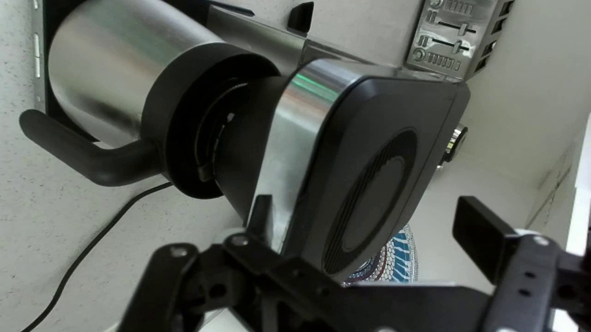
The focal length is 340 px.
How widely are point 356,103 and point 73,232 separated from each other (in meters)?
0.446

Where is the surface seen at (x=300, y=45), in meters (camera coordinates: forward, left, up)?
(0.357, -0.002, 0.128)

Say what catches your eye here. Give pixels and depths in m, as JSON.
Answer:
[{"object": "lid", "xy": [376, 198], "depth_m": 0.232}]

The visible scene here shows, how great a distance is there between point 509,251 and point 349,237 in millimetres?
113

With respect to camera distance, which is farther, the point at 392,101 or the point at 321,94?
the point at 392,101

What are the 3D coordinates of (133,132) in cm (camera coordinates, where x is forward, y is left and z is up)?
(26.0, 12.7, 2.7)

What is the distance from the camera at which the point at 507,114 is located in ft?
3.772

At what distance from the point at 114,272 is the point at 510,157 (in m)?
1.241

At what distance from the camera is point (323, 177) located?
0.159 metres

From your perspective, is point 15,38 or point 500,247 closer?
point 500,247

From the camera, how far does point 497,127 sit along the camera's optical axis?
1.182 meters

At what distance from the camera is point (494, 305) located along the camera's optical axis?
0.252 ft

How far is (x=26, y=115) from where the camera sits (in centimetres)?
25.6

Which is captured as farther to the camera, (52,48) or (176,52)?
(52,48)

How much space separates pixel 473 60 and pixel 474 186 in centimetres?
41.4

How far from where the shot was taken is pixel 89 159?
22.4cm

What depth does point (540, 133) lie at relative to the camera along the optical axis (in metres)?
1.115

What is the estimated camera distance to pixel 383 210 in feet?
0.859
